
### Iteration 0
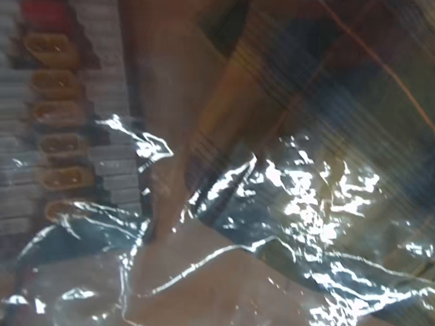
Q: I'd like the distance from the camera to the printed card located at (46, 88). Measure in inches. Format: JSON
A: {"result_in": 7.4}
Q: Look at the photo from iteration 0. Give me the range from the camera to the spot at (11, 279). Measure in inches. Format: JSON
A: {"result_in": 7.5}
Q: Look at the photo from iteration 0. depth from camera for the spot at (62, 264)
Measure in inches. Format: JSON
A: {"result_in": 7.6}

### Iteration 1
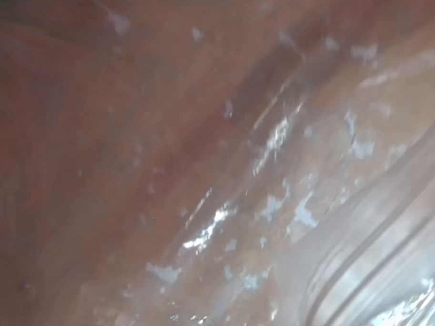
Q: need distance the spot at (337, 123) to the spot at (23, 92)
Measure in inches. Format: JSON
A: {"result_in": 7.2}
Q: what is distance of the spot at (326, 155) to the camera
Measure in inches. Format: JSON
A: {"result_in": 7.3}

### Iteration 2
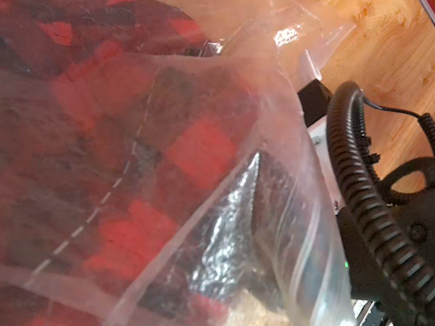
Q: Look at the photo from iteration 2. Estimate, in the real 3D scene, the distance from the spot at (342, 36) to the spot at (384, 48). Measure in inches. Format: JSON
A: {"result_in": 2.6}
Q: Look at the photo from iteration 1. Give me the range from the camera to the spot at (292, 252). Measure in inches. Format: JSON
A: {"result_in": 7.6}
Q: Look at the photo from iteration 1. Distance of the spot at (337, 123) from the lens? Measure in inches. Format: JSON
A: {"result_in": 7.2}
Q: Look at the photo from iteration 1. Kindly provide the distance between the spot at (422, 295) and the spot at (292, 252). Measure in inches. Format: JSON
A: {"result_in": 3.5}
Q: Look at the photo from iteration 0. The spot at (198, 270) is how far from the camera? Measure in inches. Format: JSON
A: {"result_in": 8.0}
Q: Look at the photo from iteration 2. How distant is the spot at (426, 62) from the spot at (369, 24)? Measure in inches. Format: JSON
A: {"result_in": 4.0}
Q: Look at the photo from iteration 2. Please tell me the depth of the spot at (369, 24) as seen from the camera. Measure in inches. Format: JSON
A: {"result_in": 14.5}
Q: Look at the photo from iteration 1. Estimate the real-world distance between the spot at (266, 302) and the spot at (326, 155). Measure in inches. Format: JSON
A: {"result_in": 3.7}
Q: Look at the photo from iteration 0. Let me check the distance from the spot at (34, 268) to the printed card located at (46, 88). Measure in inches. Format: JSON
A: {"result_in": 3.3}
